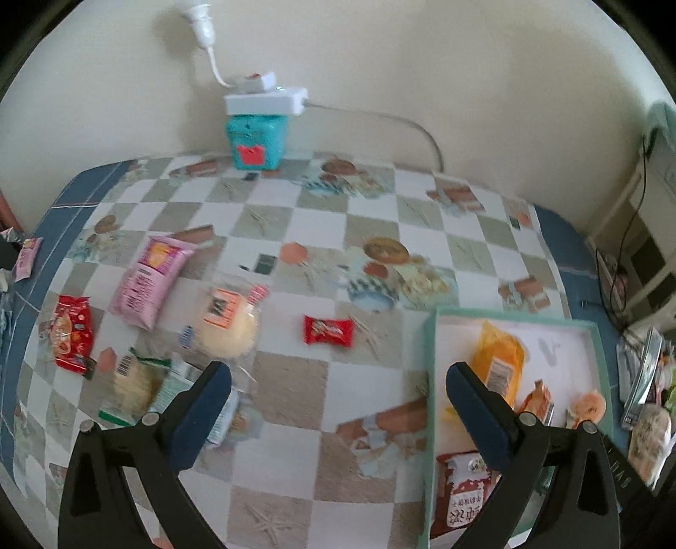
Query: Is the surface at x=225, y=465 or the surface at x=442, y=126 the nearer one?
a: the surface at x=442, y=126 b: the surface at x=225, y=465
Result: b
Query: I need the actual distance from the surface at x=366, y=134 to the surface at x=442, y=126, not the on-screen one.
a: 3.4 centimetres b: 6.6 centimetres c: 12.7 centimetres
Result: c
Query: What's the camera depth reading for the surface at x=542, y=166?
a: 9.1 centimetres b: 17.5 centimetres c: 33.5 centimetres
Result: c
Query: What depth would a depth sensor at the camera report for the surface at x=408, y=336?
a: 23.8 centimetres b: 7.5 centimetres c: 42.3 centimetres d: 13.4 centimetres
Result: a
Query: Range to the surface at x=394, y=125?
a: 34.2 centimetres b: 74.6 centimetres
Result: a
